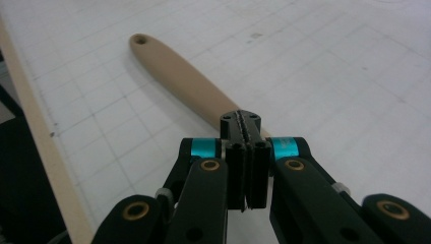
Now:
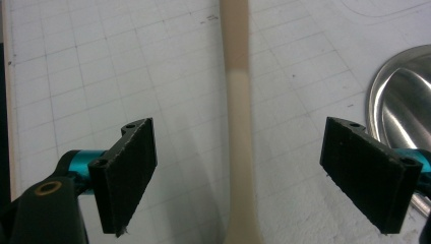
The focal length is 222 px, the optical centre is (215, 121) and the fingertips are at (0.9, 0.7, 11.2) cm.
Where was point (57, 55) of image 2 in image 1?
[107, 111]
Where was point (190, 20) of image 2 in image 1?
[236, 43]
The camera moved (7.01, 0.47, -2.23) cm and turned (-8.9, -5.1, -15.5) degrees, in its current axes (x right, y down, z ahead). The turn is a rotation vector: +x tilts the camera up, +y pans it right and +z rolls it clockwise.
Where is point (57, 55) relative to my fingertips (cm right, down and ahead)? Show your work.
In image 1: (107, 111)
Lens distortion: small
With the camera's turn undone = (107, 111) rotated by (8.9, 5.1, 15.5) degrees = (139, 51)
Shift in x = 139 - 57 = 82 px
Pixels from centre = 139 - 215 = -76 px
Depth = (focal length · move right - pixels from centre · move ahead) / shift = (222 · 7.01 - (-76) · (-2.23)) / 82 = (1556.22 - 169.48) / 82 = 1386.74 / 82 = 16.9 cm
Right of the camera = (x - centre x) · depth / focal length = (57 - 215) · 16.9 / 222 = -12.0 cm
Down from the camera = (y - centre y) · depth / focal length = (55 - 121) · 16.9 / 222 = -5.0 cm
From the fingertips = (right, down, depth) - fingertips = (-12.0, -5.0, 16.9) - (0.9, 0.7, 11.2) = (-12.9, -5.7, 5.7) cm
Between the fingers? no
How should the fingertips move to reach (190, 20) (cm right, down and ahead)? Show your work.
In image 1: (236, 43)
Lens distortion: small
With the camera's turn undone = (236, 43) rotated by (8.9, 5.1, 15.5) degrees = (285, 13)
Shift in x = 285 - 190 = 95 px
Pixels from centre = 285 - 215 = 70 px
Depth = (focal length · move right - pixels from centre · move ahead) / shift = (222 · 7.01 - 70 · (-2.23)) / 95 = (1556.22 - (-156.1)) / 95 = 1712.32 / 95 = 18.0 cm
Right of the camera = (x - centre x) · depth / focal length = (190 - 215) · 18.0 / 222 = -2.0 cm
Down from the camera = (y - centre y) · depth / focal length = (20 - 121) · 18.0 / 222 = -8.2 cm
From the fingertips = (right, down, depth) - fingertips = (-2.0, -8.2, 18.0) - (0.9, 0.7, 11.2) = (-2.9, -8.9, 6.8) cm
Between the fingers? no
